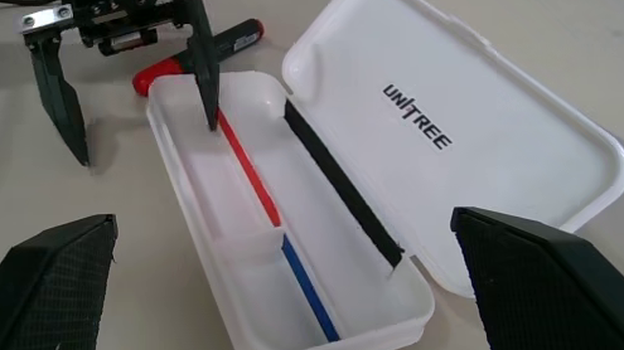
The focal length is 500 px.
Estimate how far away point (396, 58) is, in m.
0.262
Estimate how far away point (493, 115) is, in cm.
21.5
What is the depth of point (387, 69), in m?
0.266
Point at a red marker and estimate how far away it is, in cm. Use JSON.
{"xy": [236, 39], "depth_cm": 37.2}
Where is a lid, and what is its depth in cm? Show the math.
Pixel: (433, 122)
Endpoints: (376, 215), (507, 60)
Span in the image = √((507 - 376)² + (215 - 60)²) = 203 px
Physical span ≈ 9.0 cm
Distance = focal length · physical span / span in the image = 500 · 9.0 / 203 = 22.2 cm
